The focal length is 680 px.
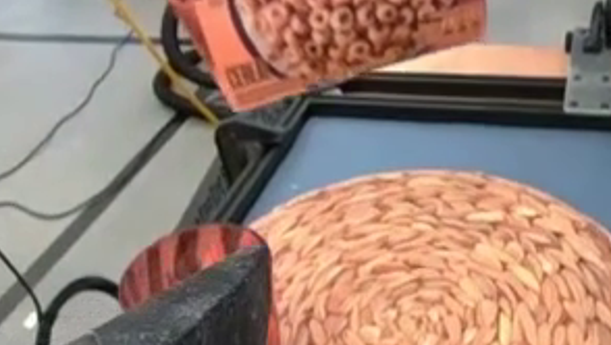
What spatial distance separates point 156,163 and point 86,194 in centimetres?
22.4

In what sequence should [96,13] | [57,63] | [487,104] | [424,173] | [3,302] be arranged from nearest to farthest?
1. [424,173]
2. [487,104]
3. [3,302]
4. [57,63]
5. [96,13]

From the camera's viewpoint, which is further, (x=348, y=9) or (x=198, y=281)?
(x=348, y=9)

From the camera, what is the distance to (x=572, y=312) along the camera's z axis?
18.19 inches

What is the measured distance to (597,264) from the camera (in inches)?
19.30

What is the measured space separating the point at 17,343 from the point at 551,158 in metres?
1.529

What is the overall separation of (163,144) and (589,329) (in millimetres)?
2003

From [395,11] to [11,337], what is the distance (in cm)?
162.4

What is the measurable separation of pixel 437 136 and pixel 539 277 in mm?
226

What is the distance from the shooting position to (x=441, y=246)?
21.46 inches

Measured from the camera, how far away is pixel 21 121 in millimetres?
2637

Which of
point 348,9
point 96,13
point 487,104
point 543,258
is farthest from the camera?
point 96,13

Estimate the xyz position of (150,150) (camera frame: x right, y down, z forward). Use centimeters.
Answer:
(-49.0, -7.2, 231.0)

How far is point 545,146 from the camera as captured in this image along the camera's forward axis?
635mm

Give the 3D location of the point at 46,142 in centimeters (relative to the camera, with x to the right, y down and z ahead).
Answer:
(-86.8, -10.5, 248.2)

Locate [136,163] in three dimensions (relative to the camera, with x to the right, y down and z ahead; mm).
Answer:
(-526, -31, 2271)

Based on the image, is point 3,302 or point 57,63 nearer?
point 3,302

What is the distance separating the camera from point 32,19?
338.4 centimetres

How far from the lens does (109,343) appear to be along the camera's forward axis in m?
0.075

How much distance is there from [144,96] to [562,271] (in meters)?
2.282

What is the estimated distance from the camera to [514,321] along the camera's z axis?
1.541 feet

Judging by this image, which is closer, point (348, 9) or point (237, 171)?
point (348, 9)

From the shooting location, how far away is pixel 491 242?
0.536m
